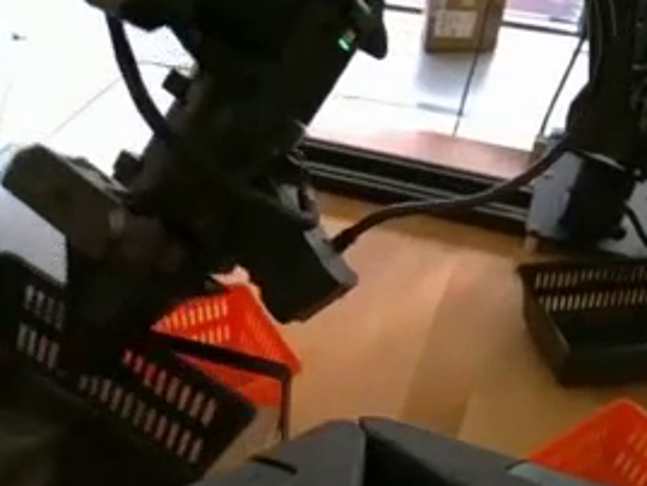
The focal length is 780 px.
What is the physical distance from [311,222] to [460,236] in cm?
49.8

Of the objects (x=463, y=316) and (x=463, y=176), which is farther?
(x=463, y=176)

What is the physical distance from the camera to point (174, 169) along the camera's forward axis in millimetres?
339

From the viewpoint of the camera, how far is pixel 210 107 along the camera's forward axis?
0.34 metres

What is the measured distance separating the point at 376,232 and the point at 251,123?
1.625 ft

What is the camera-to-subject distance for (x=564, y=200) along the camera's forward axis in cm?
82.7

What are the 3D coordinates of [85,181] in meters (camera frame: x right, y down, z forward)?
(-0.094, -0.024, 0.308)

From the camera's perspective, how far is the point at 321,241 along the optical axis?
0.36 m

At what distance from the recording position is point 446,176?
35.26 inches

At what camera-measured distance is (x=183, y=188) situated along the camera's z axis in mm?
340

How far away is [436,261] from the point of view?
796 mm

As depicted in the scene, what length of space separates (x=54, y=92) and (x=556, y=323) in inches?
102.30

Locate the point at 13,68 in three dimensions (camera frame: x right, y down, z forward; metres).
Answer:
(-1.218, -0.678, 3.068)

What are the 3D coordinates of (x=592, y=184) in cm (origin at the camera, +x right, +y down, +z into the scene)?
(25.8, -5.5, 77.1)

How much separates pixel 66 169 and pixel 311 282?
0.388 feet

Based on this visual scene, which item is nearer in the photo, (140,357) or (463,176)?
(140,357)

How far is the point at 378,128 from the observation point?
990 millimetres

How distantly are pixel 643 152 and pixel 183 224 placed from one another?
526 millimetres

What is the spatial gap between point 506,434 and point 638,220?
0.33 metres

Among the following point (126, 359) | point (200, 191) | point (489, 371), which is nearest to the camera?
point (200, 191)

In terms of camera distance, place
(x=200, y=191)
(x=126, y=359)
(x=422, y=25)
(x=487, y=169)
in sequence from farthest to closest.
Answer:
1. (x=422, y=25)
2. (x=487, y=169)
3. (x=126, y=359)
4. (x=200, y=191)

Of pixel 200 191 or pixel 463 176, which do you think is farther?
pixel 463 176

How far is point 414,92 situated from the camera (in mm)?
3150
